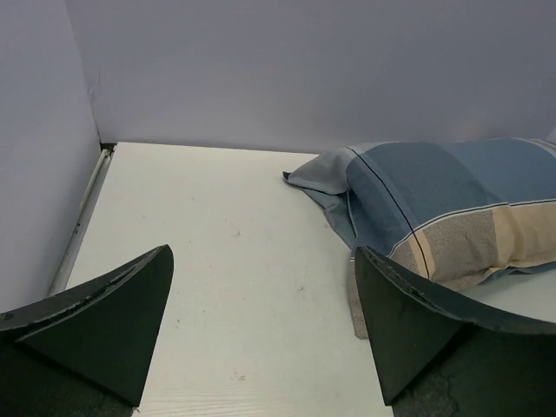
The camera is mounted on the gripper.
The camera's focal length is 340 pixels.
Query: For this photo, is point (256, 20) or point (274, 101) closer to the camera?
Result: point (256, 20)
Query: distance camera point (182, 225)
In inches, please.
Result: about 26.7 inches
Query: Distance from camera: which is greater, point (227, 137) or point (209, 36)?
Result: point (227, 137)
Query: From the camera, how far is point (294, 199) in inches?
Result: about 30.8 inches
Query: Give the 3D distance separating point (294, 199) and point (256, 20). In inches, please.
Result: about 14.7 inches
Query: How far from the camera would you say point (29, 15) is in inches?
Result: about 19.9 inches
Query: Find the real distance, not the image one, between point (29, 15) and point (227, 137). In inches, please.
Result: about 17.6 inches
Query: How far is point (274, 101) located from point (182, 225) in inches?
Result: about 14.1 inches
